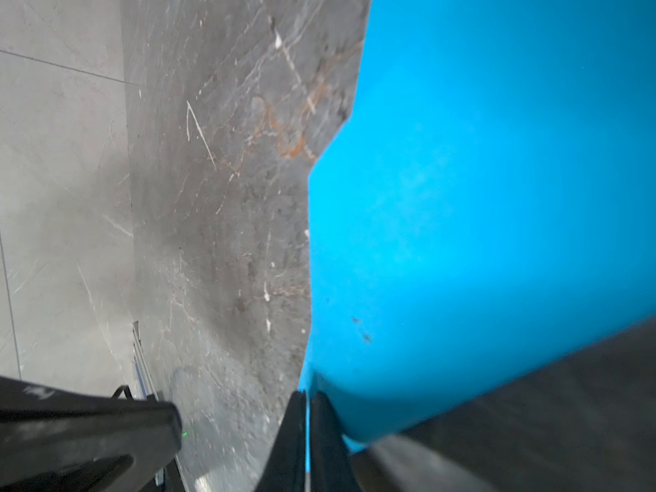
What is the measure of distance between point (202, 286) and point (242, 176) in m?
0.09

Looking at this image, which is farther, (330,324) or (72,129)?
(72,129)

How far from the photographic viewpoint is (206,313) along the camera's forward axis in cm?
18.5

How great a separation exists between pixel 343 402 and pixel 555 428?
51mm

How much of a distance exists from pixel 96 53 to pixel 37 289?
397 millimetres

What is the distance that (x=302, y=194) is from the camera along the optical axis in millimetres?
97

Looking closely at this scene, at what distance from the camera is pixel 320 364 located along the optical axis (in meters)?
0.09

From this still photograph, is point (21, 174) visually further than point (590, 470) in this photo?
Yes

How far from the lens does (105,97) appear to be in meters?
0.46

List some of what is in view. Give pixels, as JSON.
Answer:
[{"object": "wing", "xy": [507, 213]}]

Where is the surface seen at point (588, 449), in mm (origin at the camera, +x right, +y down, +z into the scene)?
(41, 30, 47)

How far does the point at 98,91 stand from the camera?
45.5cm

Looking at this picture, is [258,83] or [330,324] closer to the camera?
[330,324]

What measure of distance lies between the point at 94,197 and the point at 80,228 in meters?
0.06

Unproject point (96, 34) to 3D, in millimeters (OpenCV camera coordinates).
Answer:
(-393, -336, 442)

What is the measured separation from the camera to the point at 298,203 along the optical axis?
0.10m

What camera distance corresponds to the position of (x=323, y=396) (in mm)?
87

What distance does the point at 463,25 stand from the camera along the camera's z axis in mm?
53
